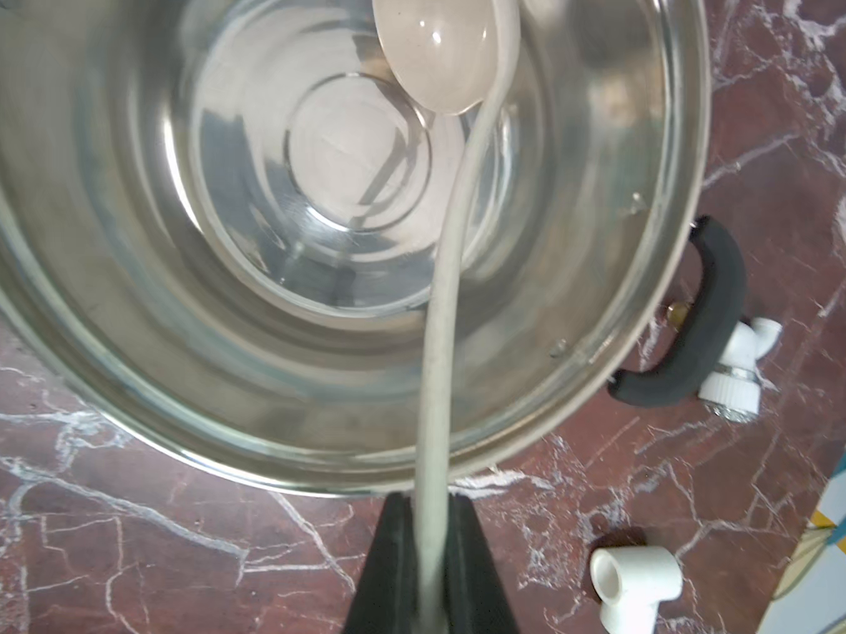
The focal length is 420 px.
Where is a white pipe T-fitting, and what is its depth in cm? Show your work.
Pixel: (634, 587)
Endpoints: (600, 600), (680, 594)
Span in pixels = √((680 − 600)² + (600 − 594)²) = 80 px
True span ≈ 6.4 cm
Depth = focal length × true span ÷ span in pixels = 420 × 6.4 ÷ 80 = 33.6 cm
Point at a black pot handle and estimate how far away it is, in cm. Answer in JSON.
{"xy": [707, 323], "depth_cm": 18.4}
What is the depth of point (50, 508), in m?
0.229
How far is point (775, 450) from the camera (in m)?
0.391
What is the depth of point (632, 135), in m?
0.196
